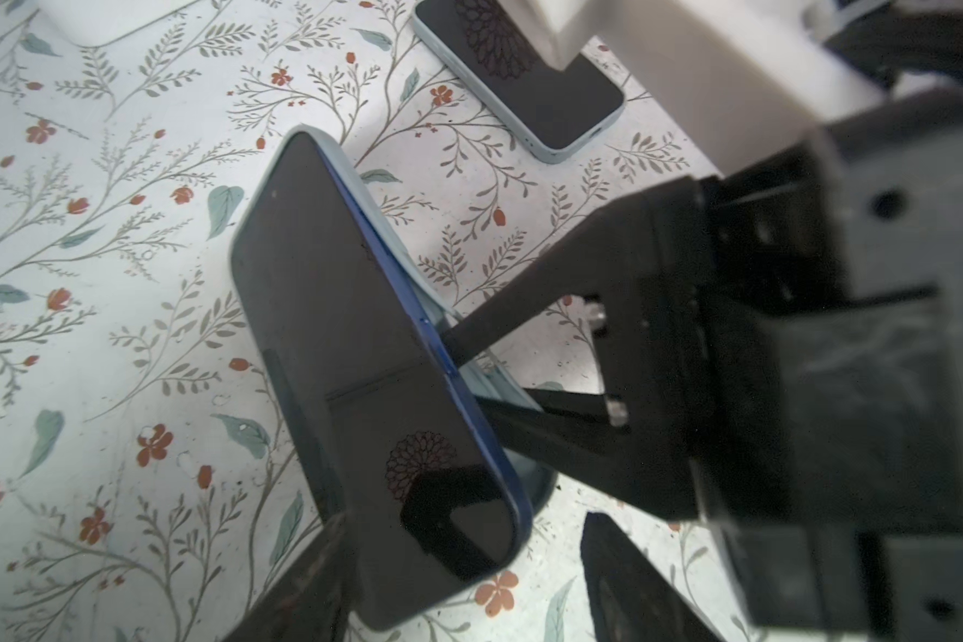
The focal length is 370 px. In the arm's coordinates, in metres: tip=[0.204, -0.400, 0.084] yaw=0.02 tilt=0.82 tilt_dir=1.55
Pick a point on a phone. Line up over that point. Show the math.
Phone: at (557, 107)
Where the gripper would land: (468, 503)
Error right in the picture ≈ 0.056 m
Error up in the picture ≈ 0.216 m
Picture right, in the arm's axes = (cos(yaw), sin(yaw)) = (cos(0.02), sin(0.02)) = (1.000, 0.020)
Picture up, in the arm's axes = (-sin(yaw), cos(yaw)) = (-0.020, 1.000)
Move = error right × picture right + error up × picture up = 0.056 × (1.000, 0.020) + 0.216 × (-0.020, 1.000) = (0.052, 0.217) m
Target = tip + move = (0.204, -0.400) + (0.052, 0.217) = (0.256, -0.183) m
Distance to move = √(0.052² + 0.217²) = 0.223 m
Lined up to begin with (within 0.02 m)? 0.223 ≥ 0.02, so no
